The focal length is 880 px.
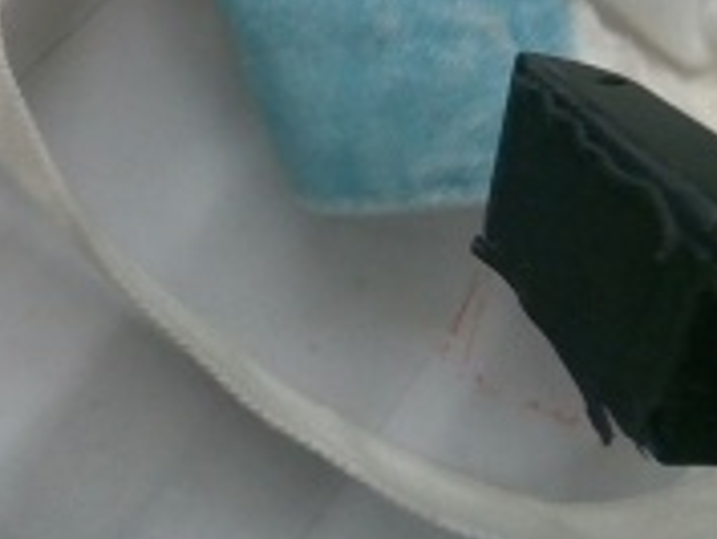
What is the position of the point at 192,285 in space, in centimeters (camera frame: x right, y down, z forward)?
(-2.9, 0.3, 15.2)

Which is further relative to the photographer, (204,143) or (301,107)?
(204,143)

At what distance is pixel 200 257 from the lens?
154 mm

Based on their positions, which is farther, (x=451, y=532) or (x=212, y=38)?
(x=212, y=38)

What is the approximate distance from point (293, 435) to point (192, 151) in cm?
5.6

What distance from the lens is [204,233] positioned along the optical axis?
15.6 cm

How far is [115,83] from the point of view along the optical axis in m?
0.166

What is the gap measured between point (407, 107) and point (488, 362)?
4.7cm

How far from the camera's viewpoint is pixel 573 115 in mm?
100

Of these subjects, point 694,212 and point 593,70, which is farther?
point 593,70

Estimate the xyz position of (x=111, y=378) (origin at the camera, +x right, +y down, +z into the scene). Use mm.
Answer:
(-41, 18, 143)

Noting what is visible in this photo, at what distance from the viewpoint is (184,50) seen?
171mm

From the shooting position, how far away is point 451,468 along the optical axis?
0.148 m

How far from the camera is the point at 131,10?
17.3 centimetres

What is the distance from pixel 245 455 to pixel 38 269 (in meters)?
0.048

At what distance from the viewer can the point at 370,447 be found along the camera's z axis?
145 mm

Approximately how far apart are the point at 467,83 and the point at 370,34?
16mm

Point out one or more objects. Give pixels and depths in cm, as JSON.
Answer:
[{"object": "looped handle", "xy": [176, 330], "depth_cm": 14.4}]
